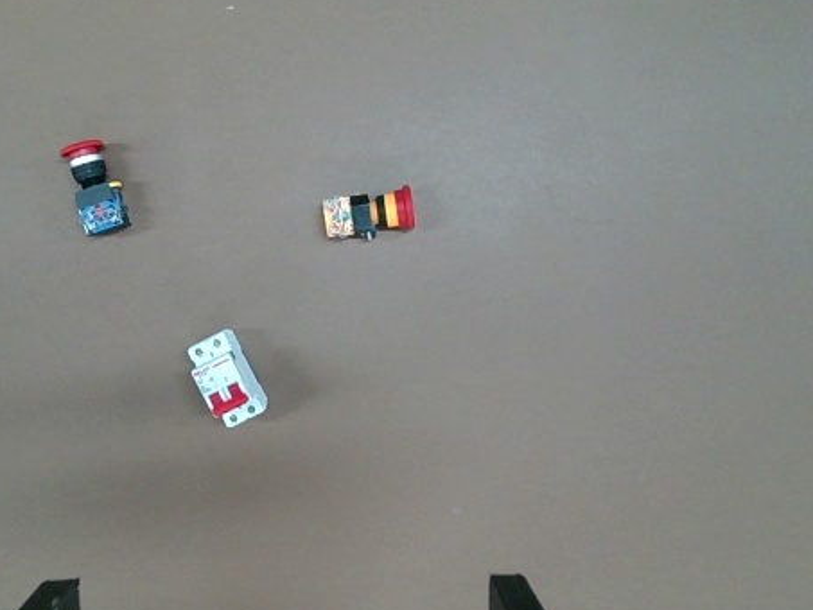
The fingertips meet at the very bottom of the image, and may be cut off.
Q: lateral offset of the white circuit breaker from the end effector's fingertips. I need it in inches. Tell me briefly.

Estimate: 2.7 inches to the left.

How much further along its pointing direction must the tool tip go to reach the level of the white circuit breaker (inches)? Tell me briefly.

Roughly 16.0 inches.

